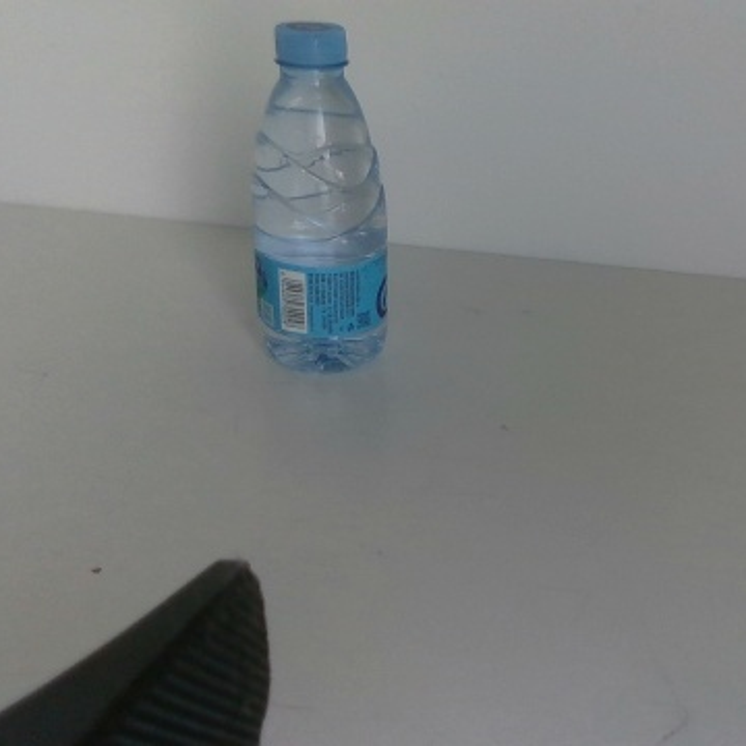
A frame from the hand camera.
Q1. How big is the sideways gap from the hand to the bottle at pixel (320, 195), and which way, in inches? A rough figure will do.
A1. left by 4

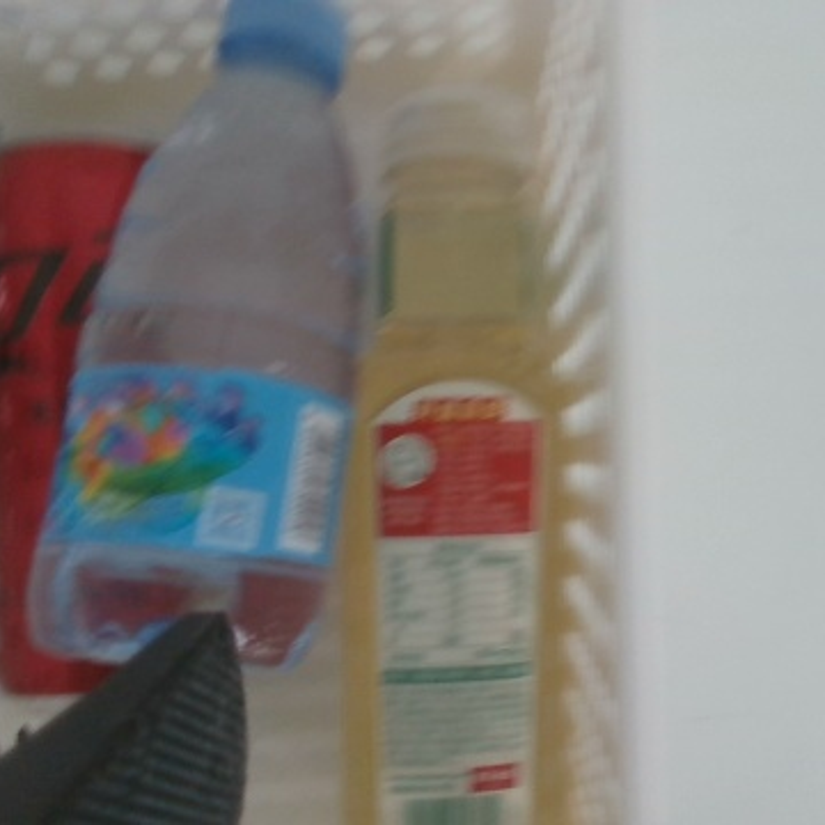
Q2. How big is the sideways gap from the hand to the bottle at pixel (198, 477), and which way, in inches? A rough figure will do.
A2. left by 3

